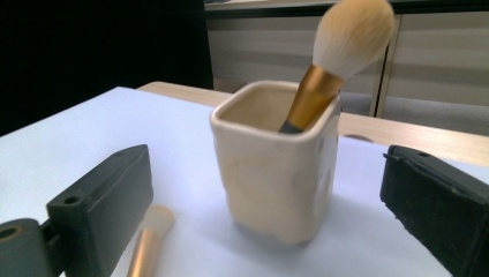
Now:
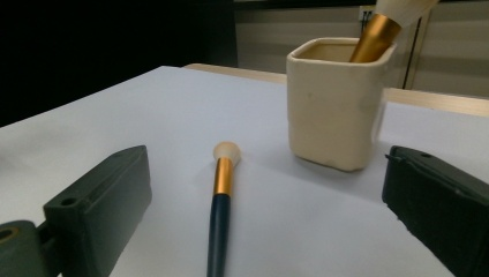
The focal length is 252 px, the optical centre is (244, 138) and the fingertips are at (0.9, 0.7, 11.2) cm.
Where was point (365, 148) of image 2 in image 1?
[306, 222]
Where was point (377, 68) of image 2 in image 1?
[308, 143]
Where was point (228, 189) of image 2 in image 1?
[146, 273]
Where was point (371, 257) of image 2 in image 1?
out of view
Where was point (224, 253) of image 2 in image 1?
out of view
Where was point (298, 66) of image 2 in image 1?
[219, 131]
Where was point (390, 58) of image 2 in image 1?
[326, 123]
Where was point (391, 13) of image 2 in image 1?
[328, 65]
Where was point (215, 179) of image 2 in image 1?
[132, 259]
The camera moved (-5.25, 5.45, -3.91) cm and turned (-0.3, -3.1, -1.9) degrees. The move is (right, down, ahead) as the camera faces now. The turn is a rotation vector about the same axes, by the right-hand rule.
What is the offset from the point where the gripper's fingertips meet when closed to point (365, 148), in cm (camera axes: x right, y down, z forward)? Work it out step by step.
Match in image 1: (306, 222)
Lens distortion: small
Without the rotation = (306, 222) rotated by (0.3, 3.1, 1.9) degrees = (318, 224)
Shift in y = 224 - 148 = 76 px
Pixels from centre = 224 - 138 = 86 px
Depth = (focal length * move down - pixels from centre * move ahead) / shift = (252 * 5.45 - 86 * (-3.91)) / 76 = (1373.4 - (-336.26)) / 76 = 1709.66 / 76 = 22.5 cm
Right of the camera = (x - centre x) * depth / focal length = (365 - 244) * 22.5 / 252 = 10.8 cm
Down from the camera = (y - centre y) * depth / focal length = (148 - 138) * 22.5 / 252 = 0.9 cm
From the fingertips = (right, down, depth) - fingertips = (10.8, 0.9, 22.5) - (0.9, 0.7, 11.2) = (9.9, 0.2, 11.3) cm
Between the fingers? no
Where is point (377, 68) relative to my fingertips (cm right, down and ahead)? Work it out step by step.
Match in image 1: (308, 143)
Lens distortion: small
Without the rotation = (308, 143) rotated by (0.3, 3.1, 1.9) degrees = (323, 144)
Shift in y = 144 - 68 = 76 px
Pixels from centre = 144 - 138 = 6 px
Depth = (focal length * move down - pixels from centre * move ahead) / shift = (252 * 5.45 - 6 * (-3.91)) / 76 = (1373.4 - (-23.46)) / 76 = 1396.86 / 76 = 18.4 cm
Right of the camera = (x - centre x) * depth / focal length = (377 - 244) * 18.4 / 252 = 9.7 cm
Down from the camera = (y - centre y) * depth / focal length = (68 - 138) * 18.4 / 252 = -5.1 cm
From the fingertips = (right, down, depth) - fingertips = (9.7, -5.1, 18.4) - (0.9, 0.7, 11.2) = (8.8, -5.8, 7.2) cm
Between the fingers? no
